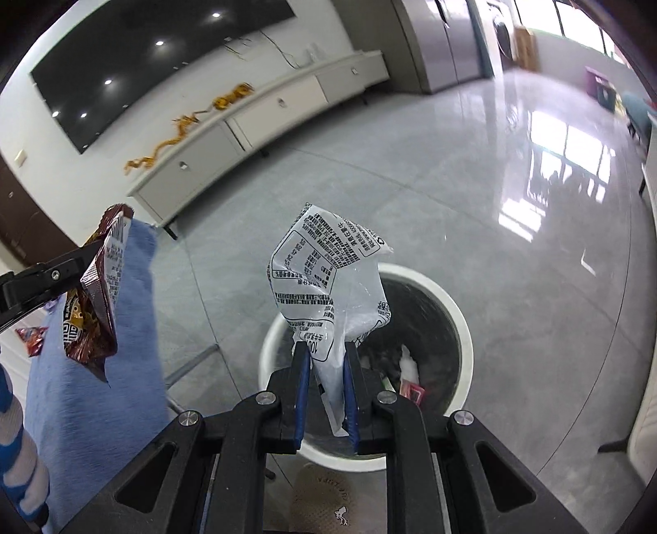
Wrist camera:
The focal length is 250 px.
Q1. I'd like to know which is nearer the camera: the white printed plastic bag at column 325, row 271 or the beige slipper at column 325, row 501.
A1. the white printed plastic bag

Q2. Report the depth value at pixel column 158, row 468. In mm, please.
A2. 44 millimetres

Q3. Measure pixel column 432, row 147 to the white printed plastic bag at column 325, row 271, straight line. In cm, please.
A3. 107.5 centimetres

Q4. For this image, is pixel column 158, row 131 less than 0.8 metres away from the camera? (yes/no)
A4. no

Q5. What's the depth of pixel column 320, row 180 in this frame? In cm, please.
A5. 100.2 centimetres

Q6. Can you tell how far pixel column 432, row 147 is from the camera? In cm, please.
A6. 89.5 centimetres

